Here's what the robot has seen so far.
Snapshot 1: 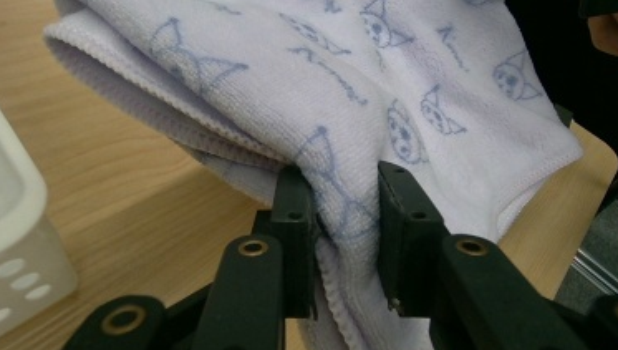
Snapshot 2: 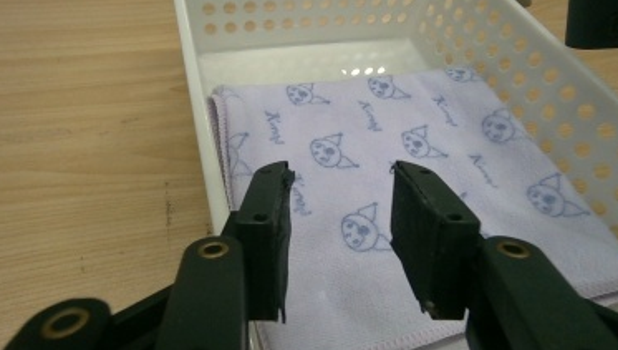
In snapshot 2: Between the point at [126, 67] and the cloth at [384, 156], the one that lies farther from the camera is the point at [126, 67].
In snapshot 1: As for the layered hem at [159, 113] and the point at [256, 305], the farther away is the layered hem at [159, 113].
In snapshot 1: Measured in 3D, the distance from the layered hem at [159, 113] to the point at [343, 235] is 6.0 centimeters.
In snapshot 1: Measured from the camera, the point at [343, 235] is 8.6 centimeters away.
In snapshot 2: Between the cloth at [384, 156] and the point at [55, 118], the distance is 21.2 centimeters.
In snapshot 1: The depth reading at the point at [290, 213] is 7.8 centimeters.
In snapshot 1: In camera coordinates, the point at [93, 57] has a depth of 9.6 centimeters.
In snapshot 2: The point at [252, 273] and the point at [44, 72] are 26.5 centimeters apart.
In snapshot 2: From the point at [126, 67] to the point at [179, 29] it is 12.3 centimeters.
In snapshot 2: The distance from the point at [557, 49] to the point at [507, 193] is 8.8 centimeters.
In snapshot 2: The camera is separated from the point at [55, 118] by 23.0 centimeters.
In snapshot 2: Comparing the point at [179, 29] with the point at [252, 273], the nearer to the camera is the point at [252, 273].
